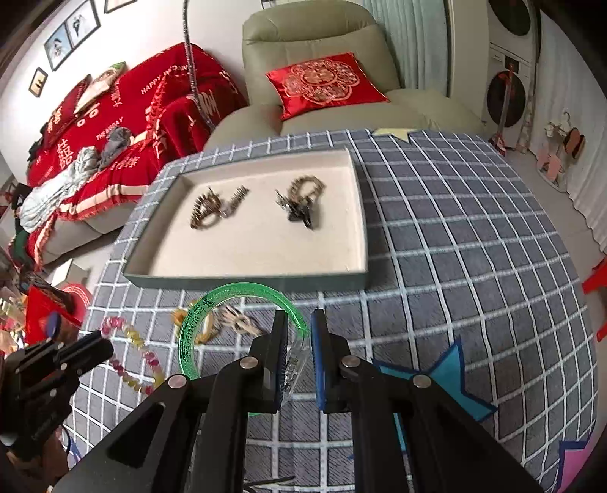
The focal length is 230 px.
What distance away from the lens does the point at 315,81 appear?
71.3cm

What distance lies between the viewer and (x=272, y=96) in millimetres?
908

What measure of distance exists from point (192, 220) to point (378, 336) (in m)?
0.271

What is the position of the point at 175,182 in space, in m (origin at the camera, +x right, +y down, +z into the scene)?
(-0.209, -0.131, 0.345)

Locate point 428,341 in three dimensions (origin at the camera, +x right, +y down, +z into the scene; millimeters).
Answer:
(114, 72, 171)

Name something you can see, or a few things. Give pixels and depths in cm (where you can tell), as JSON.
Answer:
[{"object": "blue star", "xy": [448, 373], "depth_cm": 15.0}, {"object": "braided bracelet", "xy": [307, 187]}, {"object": "dark clip", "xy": [301, 216], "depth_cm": 26.6}, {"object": "green bangle", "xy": [197, 322]}, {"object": "red cushion", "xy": [323, 83], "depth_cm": 70.7}, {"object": "green armchair", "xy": [323, 38]}]

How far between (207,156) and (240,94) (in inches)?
47.51

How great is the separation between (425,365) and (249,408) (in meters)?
0.160

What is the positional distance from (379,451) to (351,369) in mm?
36

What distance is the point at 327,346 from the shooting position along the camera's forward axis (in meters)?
0.089

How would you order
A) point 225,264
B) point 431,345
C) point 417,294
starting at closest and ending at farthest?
point 431,345, point 417,294, point 225,264

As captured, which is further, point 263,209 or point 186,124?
point 186,124

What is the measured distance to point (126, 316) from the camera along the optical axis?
0.794 ft

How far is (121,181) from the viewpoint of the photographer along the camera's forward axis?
2.792ft

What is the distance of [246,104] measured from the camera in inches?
51.91

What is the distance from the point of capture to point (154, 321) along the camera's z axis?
0.231m

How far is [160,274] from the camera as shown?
268mm
